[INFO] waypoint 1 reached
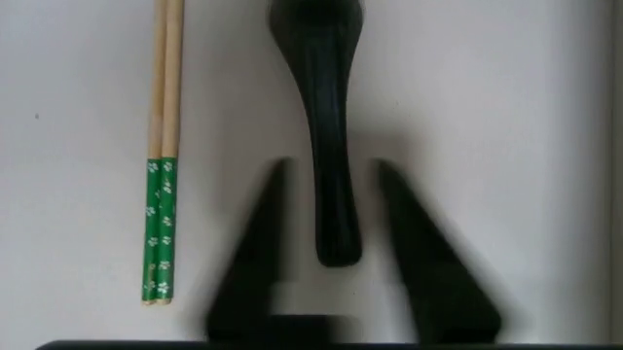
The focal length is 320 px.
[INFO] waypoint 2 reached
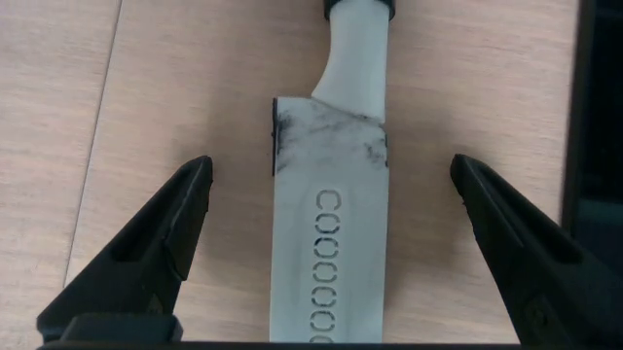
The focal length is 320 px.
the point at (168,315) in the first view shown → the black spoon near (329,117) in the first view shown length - 13.7cm
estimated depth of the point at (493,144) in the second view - 14.7cm
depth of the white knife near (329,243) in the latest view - 11.9cm
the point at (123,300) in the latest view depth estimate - 6.5cm
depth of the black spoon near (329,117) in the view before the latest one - 14.4cm
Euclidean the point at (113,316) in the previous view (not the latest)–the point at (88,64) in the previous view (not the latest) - 14.1cm
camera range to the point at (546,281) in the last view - 7.4cm
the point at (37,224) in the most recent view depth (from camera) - 14.1cm
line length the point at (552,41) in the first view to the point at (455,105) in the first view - 5.8cm
